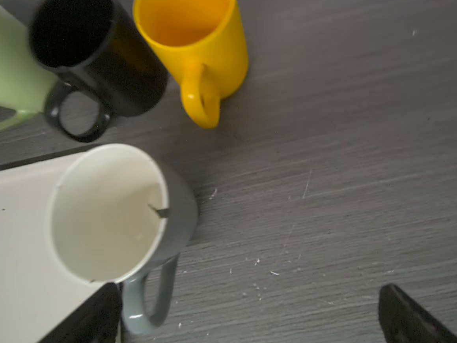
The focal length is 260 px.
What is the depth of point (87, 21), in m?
0.26
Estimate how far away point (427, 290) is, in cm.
22.3
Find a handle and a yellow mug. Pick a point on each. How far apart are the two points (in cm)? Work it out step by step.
Handle: at (140, 321), depth ≈ 16.5 cm
Yellow mug: at (195, 45), depth ≈ 19.8 cm
Gap in the image plane ≈ 17.4 cm
Depth gap = 19.8 - 16.5 = 3.3 cm
Straight-line distance = √(gap in the image plane² + depth gap²) = √(17.4² + 3.3²) = 17.7 cm
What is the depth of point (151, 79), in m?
0.27
